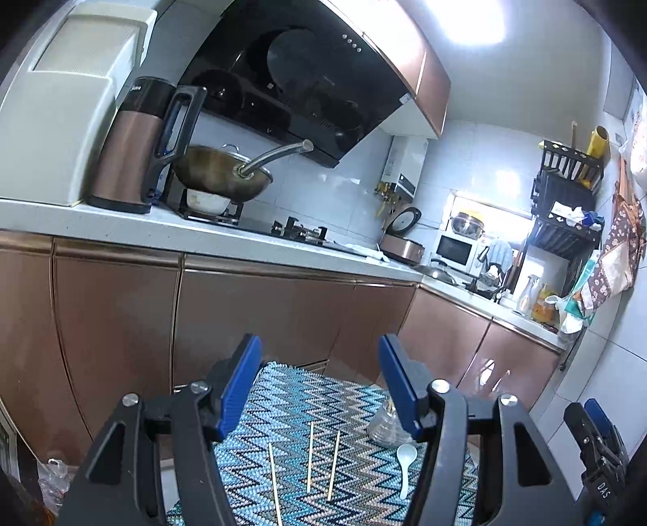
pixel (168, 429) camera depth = 6.2 cm.
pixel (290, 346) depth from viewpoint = 71.8 cm.
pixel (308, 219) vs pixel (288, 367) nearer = Pixel (288, 367).
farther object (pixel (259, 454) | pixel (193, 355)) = Pixel (193, 355).
